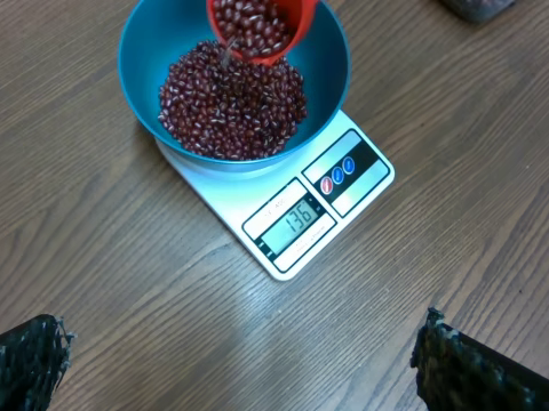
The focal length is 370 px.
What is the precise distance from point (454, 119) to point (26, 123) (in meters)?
0.425

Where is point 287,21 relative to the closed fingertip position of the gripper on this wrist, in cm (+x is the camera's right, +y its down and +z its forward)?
(1.6, -14.3, 12.5)

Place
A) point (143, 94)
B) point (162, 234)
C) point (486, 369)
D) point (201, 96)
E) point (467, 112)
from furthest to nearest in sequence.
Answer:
point (467, 112) > point (162, 234) > point (201, 96) > point (143, 94) > point (486, 369)

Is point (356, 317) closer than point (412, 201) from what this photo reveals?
Yes

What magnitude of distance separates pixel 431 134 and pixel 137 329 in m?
0.334

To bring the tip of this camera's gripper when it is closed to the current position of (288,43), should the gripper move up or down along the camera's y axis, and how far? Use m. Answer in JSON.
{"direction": "up", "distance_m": 0.130}

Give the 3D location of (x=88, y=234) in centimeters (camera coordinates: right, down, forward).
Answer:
(-16.6, 2.6, 31.8)

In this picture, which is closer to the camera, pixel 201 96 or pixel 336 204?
pixel 201 96

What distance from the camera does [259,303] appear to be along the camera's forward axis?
32.1 centimetres

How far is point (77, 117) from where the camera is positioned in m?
0.345

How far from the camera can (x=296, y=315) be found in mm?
322

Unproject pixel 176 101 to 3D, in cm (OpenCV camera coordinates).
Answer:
(-8.2, -8.7, 30.4)

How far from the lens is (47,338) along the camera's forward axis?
85 millimetres

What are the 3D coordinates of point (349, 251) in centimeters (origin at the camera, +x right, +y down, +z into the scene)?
(6.7, 4.2, 34.3)

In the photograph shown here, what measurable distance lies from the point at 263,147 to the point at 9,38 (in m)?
0.296

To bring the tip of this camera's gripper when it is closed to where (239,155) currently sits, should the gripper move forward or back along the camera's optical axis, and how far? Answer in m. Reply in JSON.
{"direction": "forward", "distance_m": 0.206}

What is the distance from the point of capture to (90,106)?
1.148ft

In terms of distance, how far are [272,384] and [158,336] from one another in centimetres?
10.3

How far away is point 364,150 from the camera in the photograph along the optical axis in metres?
0.350

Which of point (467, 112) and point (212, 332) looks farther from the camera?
point (467, 112)

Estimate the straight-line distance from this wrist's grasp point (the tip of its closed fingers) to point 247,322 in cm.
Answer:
23.1

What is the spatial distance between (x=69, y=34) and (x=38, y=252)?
0.228 meters

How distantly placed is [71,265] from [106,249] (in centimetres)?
3.3

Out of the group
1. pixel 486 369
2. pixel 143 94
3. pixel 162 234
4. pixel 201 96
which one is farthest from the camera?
pixel 162 234

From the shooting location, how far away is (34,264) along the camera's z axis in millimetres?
305

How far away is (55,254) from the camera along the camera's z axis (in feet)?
1.017

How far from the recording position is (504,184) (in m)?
0.380
